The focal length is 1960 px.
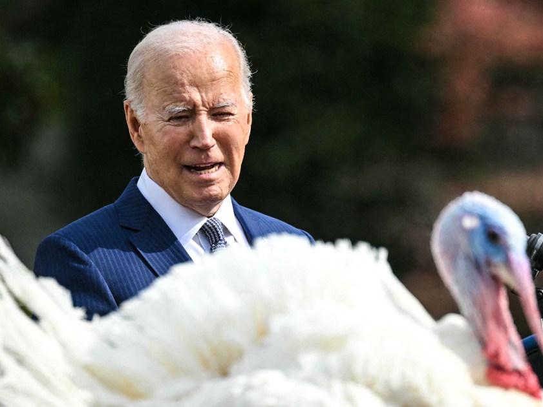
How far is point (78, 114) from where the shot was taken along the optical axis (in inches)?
688

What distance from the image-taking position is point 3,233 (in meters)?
16.0

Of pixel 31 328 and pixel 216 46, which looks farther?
pixel 216 46

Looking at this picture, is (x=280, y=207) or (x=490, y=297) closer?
(x=490, y=297)

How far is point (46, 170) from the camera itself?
1763cm

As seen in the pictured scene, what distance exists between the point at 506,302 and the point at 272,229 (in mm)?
2333

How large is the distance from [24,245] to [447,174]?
3643 mm

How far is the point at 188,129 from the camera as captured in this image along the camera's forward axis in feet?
18.2

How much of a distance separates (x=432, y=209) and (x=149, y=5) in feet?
10.7

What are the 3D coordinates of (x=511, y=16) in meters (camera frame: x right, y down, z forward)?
(1.86, -1.45, 15.17)

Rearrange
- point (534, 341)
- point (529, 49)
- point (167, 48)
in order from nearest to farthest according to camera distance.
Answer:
point (534, 341)
point (167, 48)
point (529, 49)

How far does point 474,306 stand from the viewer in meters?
3.68

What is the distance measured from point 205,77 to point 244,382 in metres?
2.10

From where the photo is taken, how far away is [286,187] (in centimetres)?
1664

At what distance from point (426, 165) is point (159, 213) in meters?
11.2

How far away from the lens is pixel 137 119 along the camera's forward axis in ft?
19.3

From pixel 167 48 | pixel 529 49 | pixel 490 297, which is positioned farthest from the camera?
pixel 529 49

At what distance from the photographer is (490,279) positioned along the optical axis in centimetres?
366

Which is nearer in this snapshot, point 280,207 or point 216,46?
point 216,46

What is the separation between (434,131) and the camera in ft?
53.9

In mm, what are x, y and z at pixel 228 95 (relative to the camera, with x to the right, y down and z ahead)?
(-123, -311, 5625)

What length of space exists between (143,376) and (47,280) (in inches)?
17.0

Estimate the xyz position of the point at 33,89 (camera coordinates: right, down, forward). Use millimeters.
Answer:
(-1613, -773, 13267)
